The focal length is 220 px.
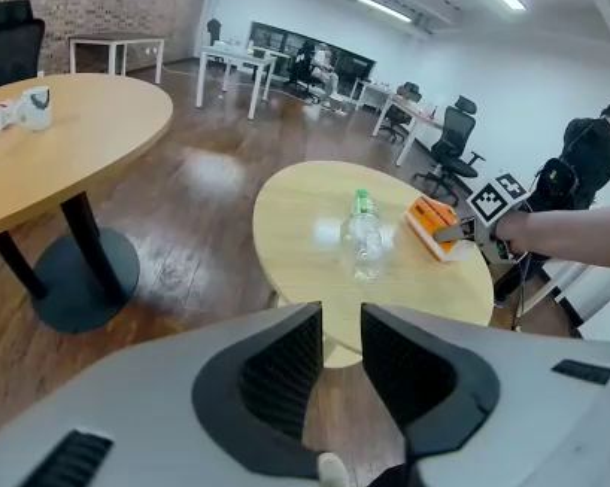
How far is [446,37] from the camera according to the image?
2680mm

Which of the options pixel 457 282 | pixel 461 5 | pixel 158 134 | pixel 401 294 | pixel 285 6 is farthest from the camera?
pixel 285 6

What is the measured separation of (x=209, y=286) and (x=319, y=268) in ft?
2.761

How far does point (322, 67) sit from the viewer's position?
361.7 cm

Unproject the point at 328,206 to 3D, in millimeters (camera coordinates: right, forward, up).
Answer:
(53, 501, 83)

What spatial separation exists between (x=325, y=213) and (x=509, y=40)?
3.930 metres

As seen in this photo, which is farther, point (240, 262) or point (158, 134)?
point (240, 262)

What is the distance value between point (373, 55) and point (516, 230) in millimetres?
5734

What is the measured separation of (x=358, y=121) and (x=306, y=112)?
1.207m

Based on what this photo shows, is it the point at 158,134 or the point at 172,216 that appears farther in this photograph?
the point at 172,216

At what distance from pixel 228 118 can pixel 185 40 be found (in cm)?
393.0

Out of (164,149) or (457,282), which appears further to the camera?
(164,149)

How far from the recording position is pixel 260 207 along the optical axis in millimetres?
441

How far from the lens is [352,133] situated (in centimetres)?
321.1

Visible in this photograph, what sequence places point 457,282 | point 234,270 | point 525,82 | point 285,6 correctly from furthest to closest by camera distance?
point 285,6 → point 525,82 → point 234,270 → point 457,282

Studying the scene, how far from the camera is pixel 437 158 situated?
7.300 feet

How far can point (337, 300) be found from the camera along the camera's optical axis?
0.346 m

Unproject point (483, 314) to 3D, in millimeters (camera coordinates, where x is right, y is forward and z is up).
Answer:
(344, 373, -163)

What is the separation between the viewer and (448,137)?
2131 millimetres

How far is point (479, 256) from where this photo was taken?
0.504 m

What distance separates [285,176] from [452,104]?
4.070 m

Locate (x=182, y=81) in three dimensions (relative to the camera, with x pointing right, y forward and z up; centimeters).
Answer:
(-219.6, 299.7, 257.4)

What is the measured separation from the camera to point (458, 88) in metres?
2.650
